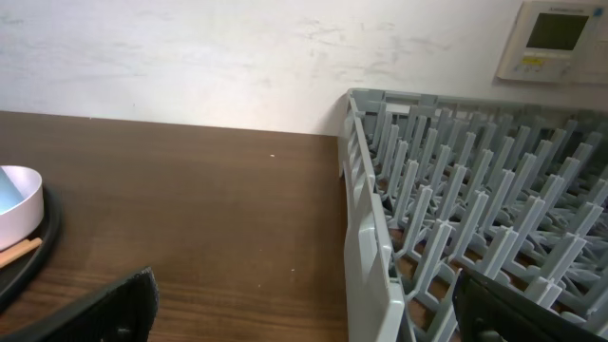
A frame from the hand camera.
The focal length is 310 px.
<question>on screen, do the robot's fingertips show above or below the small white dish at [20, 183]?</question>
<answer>Below</answer>
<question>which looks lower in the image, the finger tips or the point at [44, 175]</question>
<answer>The finger tips</answer>
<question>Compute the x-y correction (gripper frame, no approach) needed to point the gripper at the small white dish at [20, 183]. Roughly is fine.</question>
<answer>Left: 13 in, then down: 3 in</answer>
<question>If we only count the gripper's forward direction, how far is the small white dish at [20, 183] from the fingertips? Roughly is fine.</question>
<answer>About 9 in</answer>
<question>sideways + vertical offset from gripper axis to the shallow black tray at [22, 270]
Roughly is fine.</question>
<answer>Left: 10 in, then down: 5 in</answer>
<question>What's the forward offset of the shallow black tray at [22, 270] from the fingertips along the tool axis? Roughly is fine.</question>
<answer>About 6 in</answer>
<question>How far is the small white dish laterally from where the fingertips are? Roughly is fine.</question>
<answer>Left: 13 in</answer>
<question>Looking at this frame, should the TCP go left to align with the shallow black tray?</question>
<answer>Yes</answer>
